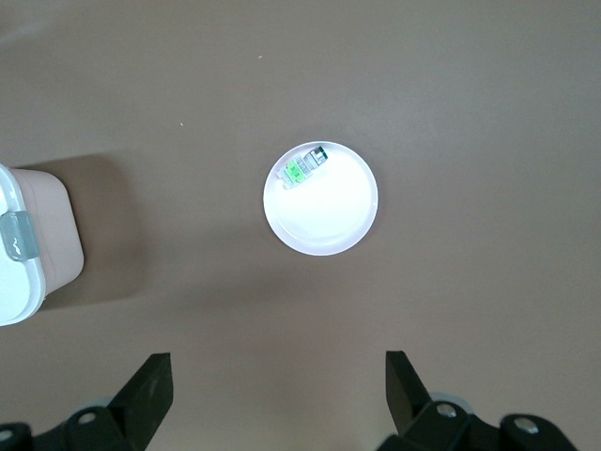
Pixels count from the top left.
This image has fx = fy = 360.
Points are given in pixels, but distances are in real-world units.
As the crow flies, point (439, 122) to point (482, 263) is 0.244 metres.
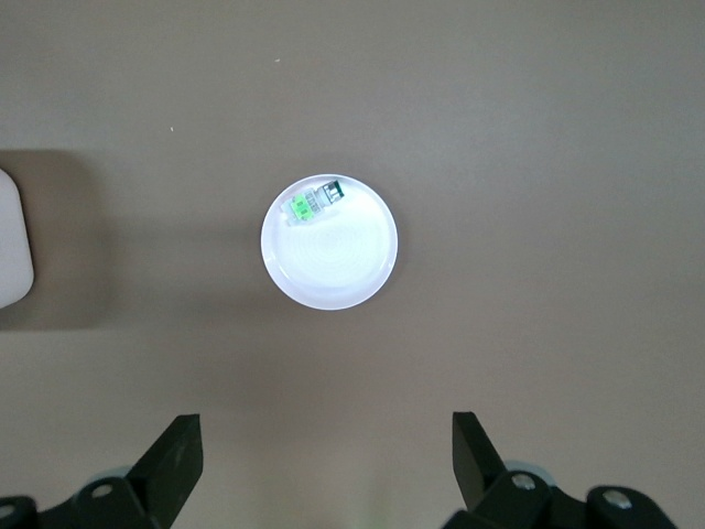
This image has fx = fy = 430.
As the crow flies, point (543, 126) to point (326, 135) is 0.285 metres.
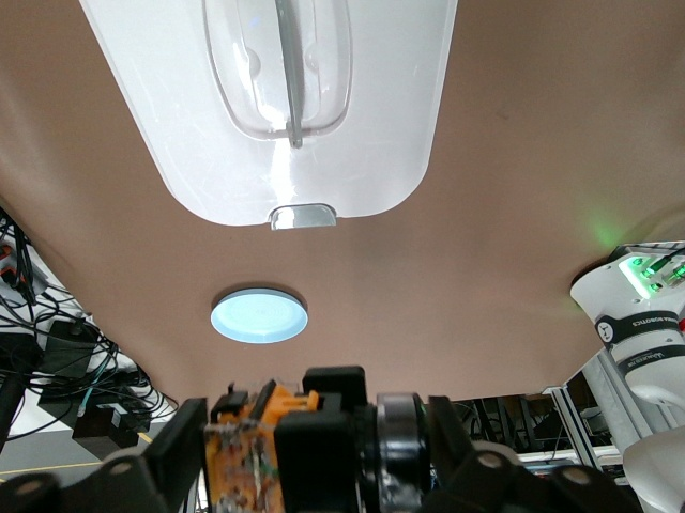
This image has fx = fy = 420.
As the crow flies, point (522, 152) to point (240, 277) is 0.491 metres.
